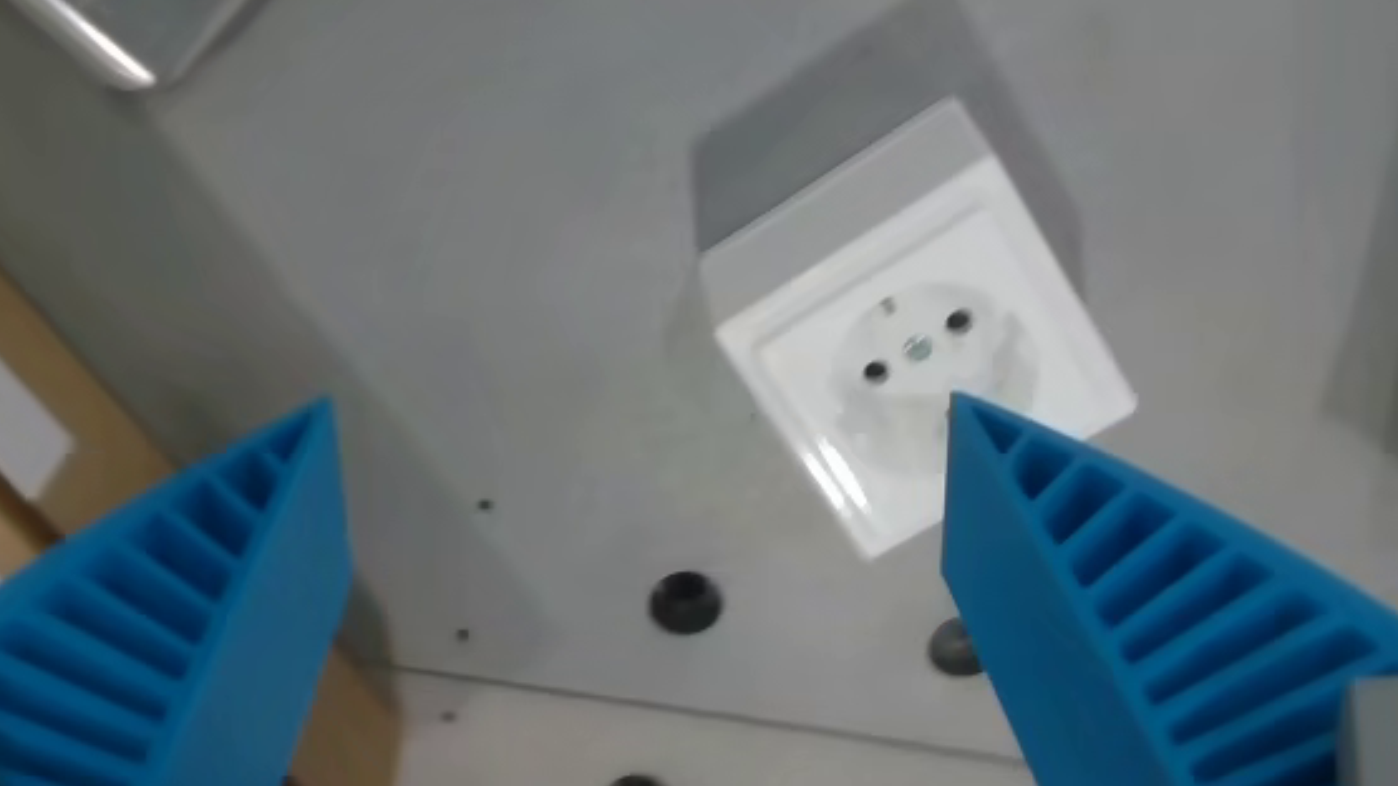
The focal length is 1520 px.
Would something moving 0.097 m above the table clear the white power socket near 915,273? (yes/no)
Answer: Yes
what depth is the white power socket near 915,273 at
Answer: 0.287 m
